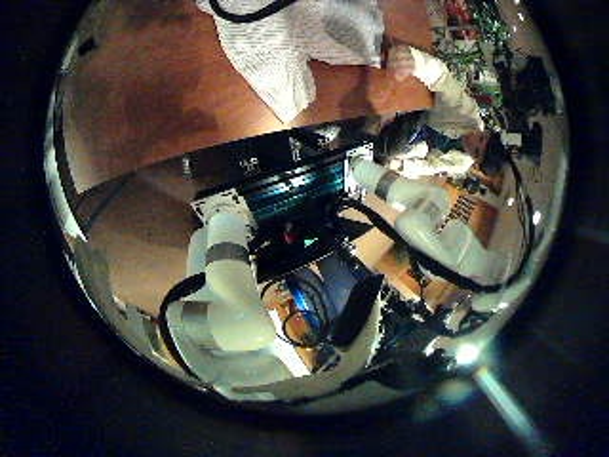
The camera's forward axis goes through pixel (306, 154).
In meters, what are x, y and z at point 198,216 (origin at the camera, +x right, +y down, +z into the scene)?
(-0.275, 0.159, 0.295)

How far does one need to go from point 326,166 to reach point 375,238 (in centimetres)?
307.6

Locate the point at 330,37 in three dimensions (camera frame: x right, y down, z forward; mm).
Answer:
(52, -257, 258)

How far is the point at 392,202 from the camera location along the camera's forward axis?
341mm

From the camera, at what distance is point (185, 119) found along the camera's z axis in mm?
203

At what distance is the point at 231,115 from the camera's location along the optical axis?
23.9 centimetres

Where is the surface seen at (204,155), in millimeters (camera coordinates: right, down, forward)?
(-680, 7, 835)

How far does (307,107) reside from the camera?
0.301 meters

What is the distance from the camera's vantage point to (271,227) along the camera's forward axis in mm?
421

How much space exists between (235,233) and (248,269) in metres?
0.088

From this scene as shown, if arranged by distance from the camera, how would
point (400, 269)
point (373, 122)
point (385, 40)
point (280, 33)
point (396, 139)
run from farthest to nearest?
point (400, 269) → point (373, 122) → point (396, 139) → point (385, 40) → point (280, 33)

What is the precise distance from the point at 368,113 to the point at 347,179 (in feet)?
0.768

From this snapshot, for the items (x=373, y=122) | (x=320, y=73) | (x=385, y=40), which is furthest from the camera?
(x=373, y=122)

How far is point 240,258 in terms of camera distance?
217 millimetres

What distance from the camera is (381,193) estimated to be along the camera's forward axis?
371 mm

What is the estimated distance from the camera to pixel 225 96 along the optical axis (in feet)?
0.735

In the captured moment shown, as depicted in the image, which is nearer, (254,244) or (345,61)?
(345,61)

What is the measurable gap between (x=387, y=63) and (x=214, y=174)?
1.115m

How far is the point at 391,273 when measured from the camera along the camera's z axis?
2.971 metres

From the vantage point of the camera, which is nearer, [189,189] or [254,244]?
[254,244]

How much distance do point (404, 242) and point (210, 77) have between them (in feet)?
1.612

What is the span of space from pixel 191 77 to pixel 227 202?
291mm

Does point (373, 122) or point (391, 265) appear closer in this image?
point (373, 122)
